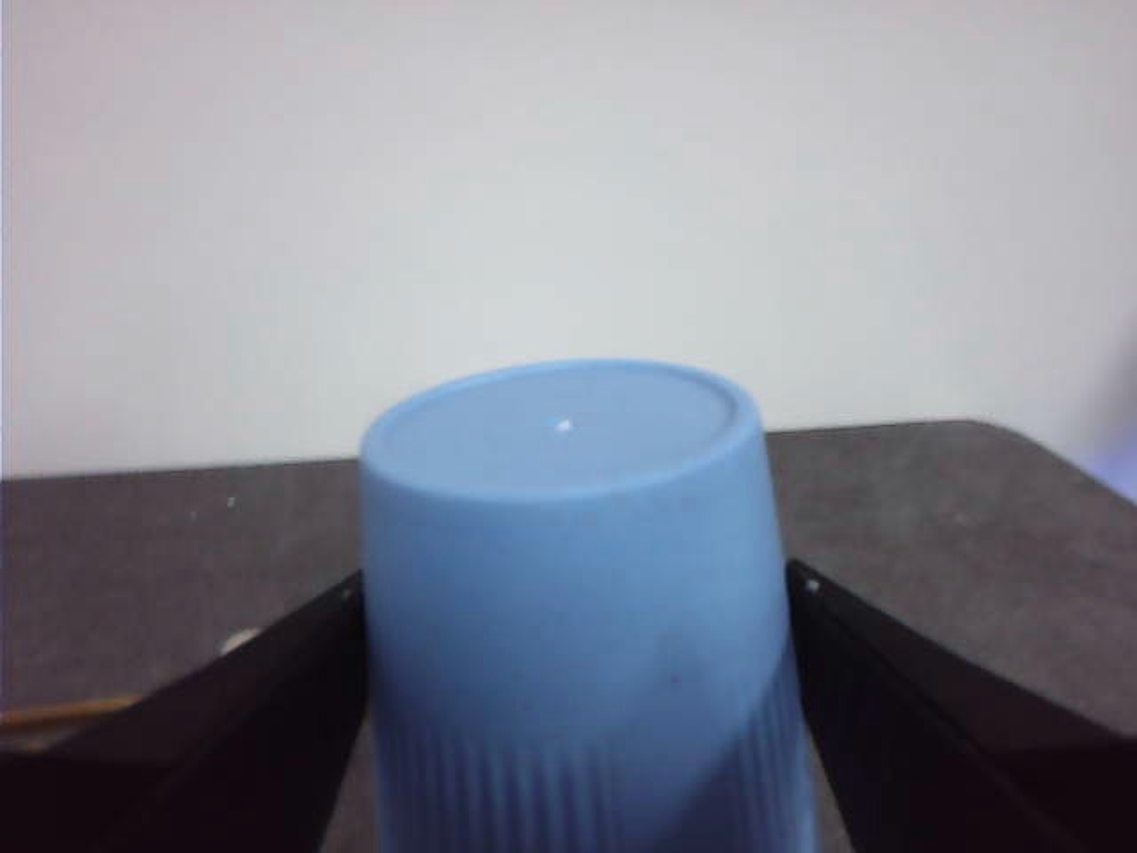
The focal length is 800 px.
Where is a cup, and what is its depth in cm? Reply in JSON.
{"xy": [587, 676], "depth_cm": 9.3}
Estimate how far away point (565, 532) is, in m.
0.091
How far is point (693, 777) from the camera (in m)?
0.098
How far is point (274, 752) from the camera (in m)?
0.095
